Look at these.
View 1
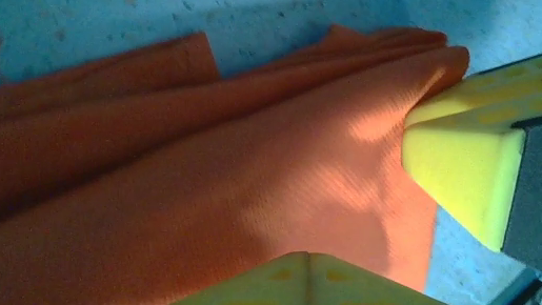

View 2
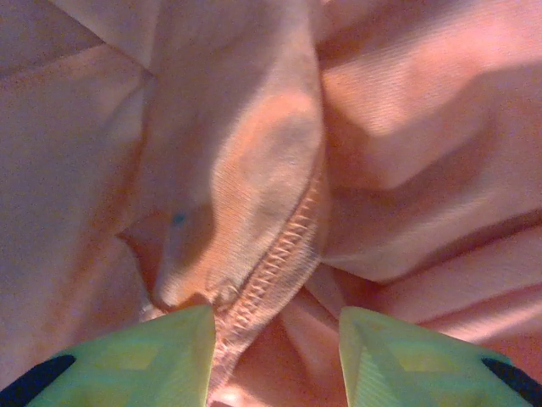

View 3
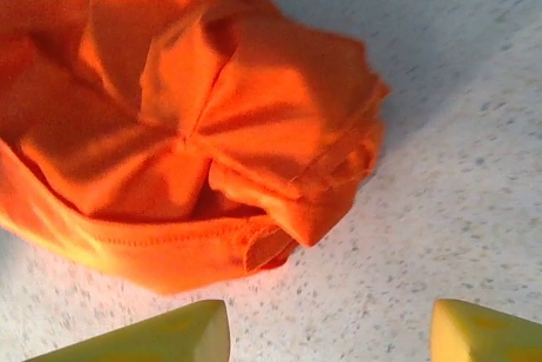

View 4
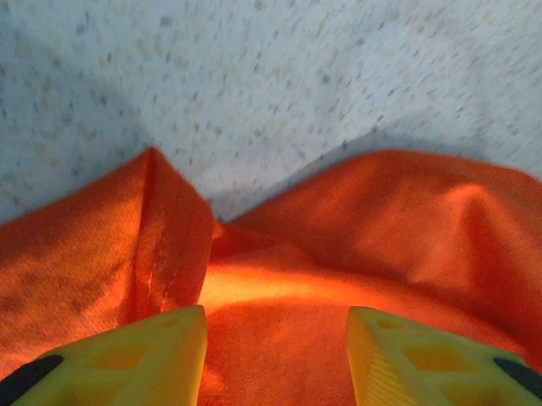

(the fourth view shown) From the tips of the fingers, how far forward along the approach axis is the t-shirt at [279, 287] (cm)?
Counting only the direction the gripper points, the t-shirt at [279, 287] is ahead of the jaw tips by 3.5 centimeters.
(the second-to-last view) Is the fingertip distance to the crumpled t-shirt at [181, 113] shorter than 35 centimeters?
Yes
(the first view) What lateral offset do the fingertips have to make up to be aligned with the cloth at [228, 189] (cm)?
The lateral offset of the cloth at [228, 189] from the gripper fingertips is 2.0 centimeters left.
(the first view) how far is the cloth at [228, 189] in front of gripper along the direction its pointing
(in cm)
The forward offset of the cloth at [228, 189] from the gripper's fingertips along the tool axis is 1.5 centimeters.
